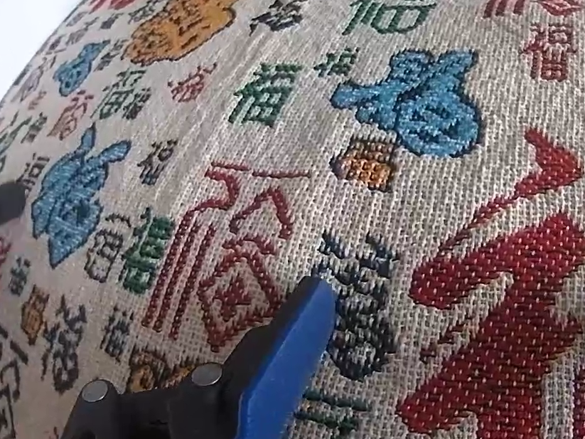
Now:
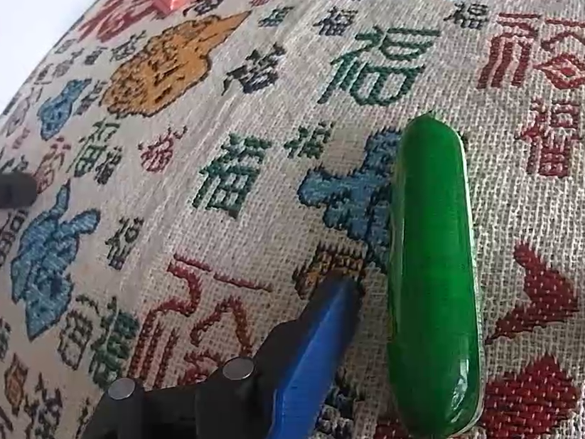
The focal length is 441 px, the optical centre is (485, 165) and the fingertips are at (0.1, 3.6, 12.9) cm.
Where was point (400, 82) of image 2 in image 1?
[415, 15]
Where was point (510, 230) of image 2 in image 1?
[520, 118]
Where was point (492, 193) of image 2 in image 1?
[503, 91]
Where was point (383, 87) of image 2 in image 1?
[400, 19]
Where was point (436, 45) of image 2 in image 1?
out of view
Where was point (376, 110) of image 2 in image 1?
[396, 37]
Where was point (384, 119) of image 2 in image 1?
[404, 43]
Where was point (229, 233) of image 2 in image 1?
[266, 138]
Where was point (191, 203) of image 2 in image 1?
[227, 119]
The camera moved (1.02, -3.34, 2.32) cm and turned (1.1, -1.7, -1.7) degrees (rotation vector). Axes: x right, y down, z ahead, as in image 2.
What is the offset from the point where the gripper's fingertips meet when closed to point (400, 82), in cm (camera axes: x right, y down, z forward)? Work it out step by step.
Same point in image 1: (415, 15)
Lens distortion: too large to triangulate
Depth by eye: about 17.8 cm
Right of the camera: about -3.5 cm
Down from the camera: about -3.5 cm
From the fingertips = (right, down, depth) - fingertips = (-3.5, -3.5, 17.8) - (0.1, 3.6, 12.9) = (-3.6, -7.1, 4.9) cm
If I closed now, would that point be between the fingertips? no
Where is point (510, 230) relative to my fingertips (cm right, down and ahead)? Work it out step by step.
Same point in image 1: (520, 118)
Lens distortion: small
Corrected for the turn = (520, 118) rotated by (-1.1, 1.7, 1.7) degrees = (534, 128)
Shift in y = 128 - 230 = -102 px
Pixels from centre = 128 - 165 = -37 px
Depth = (focal length * move down - pixels from centre * move ahead) / shift = (441 * (-3.34) - (-37) * 2.32) / (-102) = (-1472.94 - (-85.84)) / (-102) = -1387.1 / (-102) = 13.6 cm
Right of the camera = (x - centre x) * depth / focal length = (510 - 485) * 13.6 / 441 = 0.8 cm
Down from the camera = (y - centre y) * depth / focal length = (230 - 165) * 13.6 / 441 = 2.0 cm
From the fingertips = (right, down, depth) - fingertips = (0.8, 2.0, 13.6) - (0.1, 3.6, 12.9) = (0.7, -1.6, 0.7) cm
If I closed now, would that point be between the fingertips? maybe
